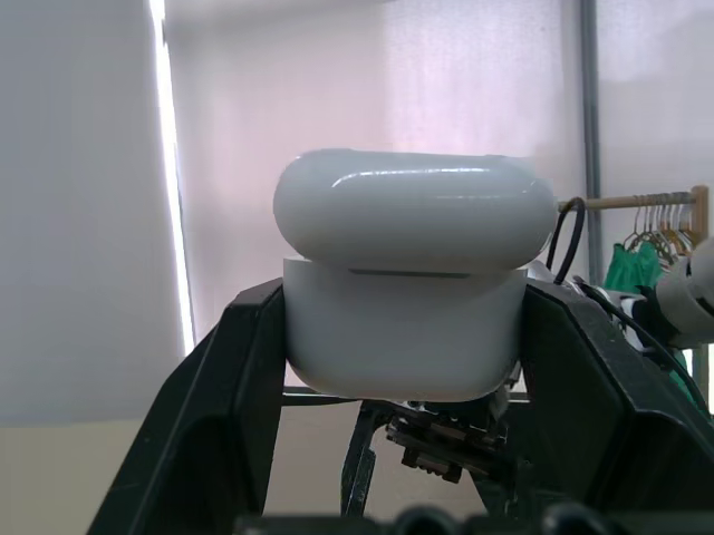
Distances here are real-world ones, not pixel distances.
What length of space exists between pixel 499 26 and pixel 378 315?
3.550ft

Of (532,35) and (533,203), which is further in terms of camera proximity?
(532,35)

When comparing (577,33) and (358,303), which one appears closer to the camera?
(358,303)

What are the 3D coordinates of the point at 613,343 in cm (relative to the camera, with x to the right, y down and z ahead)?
(3.9, 1.1, 6.7)

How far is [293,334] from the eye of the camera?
93 millimetres

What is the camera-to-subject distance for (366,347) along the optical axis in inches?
3.51

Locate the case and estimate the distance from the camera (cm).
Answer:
[407,290], 8.5 cm

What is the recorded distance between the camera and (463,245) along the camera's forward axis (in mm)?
74

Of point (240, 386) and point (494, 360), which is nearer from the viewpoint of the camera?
point (240, 386)

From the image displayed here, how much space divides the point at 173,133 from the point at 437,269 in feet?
3.460

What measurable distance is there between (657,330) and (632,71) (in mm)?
890

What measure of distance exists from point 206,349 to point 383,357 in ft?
0.115

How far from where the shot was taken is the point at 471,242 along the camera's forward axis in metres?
0.074

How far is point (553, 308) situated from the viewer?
0.263 ft

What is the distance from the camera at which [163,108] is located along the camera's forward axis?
97.3 cm

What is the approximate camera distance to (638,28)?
3.111 feet

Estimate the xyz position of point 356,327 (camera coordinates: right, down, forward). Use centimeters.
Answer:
(0.0, 1.2, 8.8)

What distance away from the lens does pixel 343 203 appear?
7.4 centimetres
